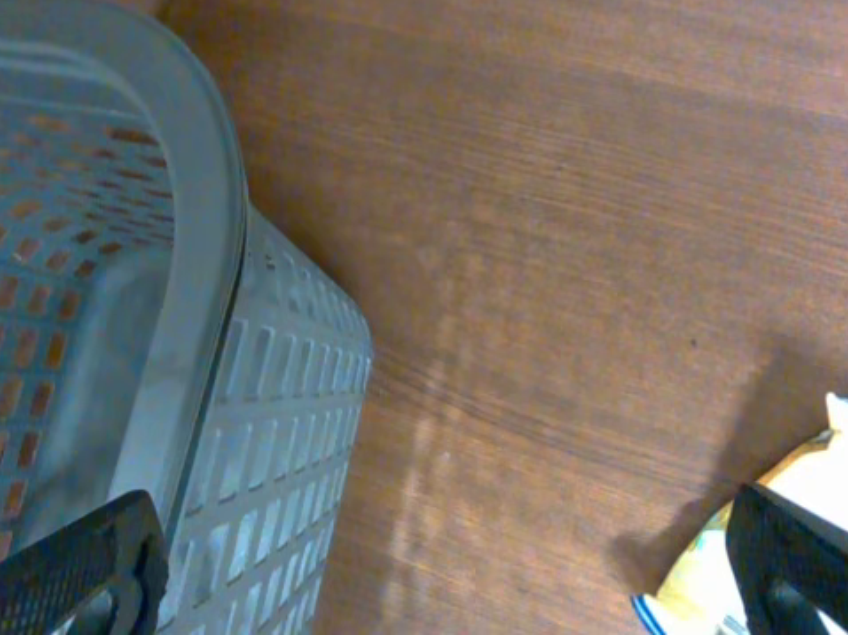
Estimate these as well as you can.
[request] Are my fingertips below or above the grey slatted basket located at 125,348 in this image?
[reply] below
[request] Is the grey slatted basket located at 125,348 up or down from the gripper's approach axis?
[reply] down
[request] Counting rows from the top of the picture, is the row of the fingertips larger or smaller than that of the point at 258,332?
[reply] larger
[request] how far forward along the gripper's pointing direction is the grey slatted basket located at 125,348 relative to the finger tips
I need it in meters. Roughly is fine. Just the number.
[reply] 0.30
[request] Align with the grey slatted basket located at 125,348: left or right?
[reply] left
